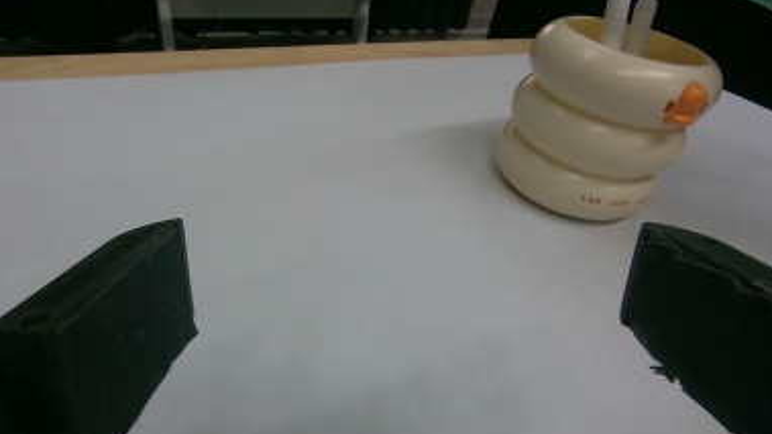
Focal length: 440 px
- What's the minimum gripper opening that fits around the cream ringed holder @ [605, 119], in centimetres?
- Best guess: 9.9 cm.
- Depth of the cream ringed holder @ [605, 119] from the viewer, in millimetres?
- It's 233 mm away.
